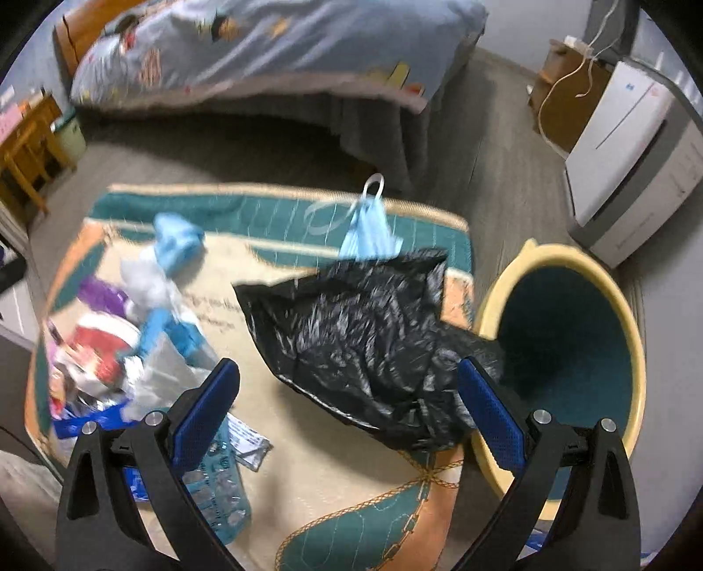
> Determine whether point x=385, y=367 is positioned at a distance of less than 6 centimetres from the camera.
No.
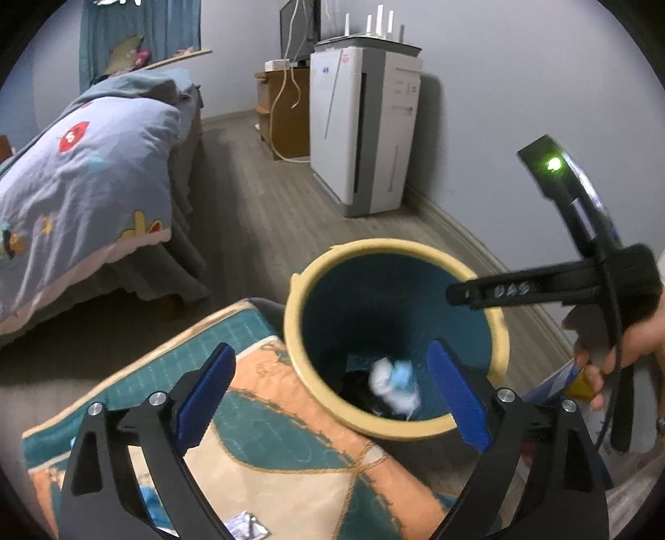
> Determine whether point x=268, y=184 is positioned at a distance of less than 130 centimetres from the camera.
Yes.
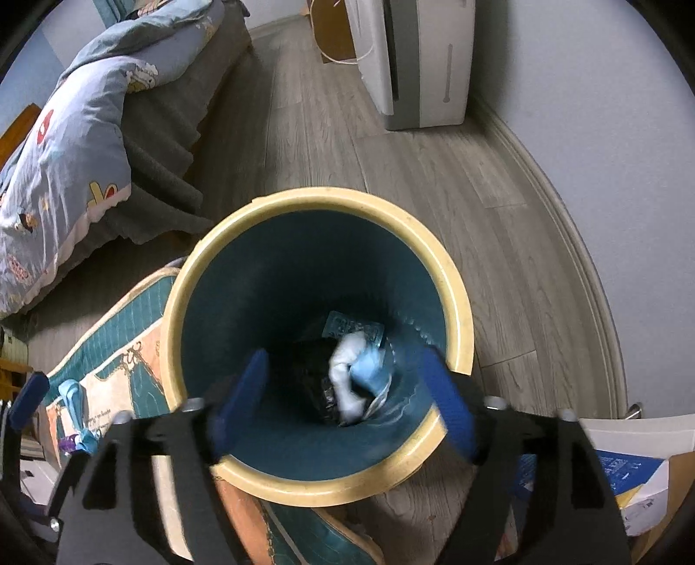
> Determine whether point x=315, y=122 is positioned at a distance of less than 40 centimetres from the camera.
No.
